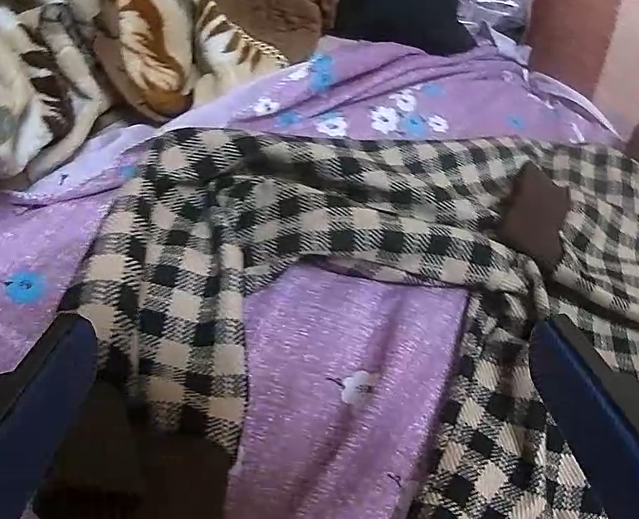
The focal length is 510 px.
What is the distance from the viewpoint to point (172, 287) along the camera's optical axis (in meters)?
0.24

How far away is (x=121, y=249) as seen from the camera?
0.625 feet

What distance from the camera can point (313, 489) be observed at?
20.1 cm

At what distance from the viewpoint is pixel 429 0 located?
47.1 centimetres

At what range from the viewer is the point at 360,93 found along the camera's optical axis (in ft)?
1.36

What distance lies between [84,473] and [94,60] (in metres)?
0.29

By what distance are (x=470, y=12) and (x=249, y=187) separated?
0.43 metres

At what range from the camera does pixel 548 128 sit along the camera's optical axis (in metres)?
0.47

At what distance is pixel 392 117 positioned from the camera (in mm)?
399

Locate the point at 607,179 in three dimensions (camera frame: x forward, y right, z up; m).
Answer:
(0.385, 0.247, 0.060)

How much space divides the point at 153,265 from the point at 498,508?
0.646 ft

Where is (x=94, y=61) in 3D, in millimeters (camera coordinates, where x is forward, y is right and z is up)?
(319, -162, 136)

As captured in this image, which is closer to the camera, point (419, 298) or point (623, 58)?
point (419, 298)

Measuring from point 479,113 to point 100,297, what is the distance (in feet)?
1.29

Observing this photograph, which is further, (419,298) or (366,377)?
(419,298)

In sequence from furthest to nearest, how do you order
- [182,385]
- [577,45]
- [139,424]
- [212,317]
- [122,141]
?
[577,45], [122,141], [212,317], [182,385], [139,424]

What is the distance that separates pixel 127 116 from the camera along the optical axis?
13.97 inches

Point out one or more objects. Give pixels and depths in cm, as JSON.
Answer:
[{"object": "purple flowered bedspread", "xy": [344, 346], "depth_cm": 25.7}, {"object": "black-and-cream checked coat", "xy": [610, 279], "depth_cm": 30.9}]
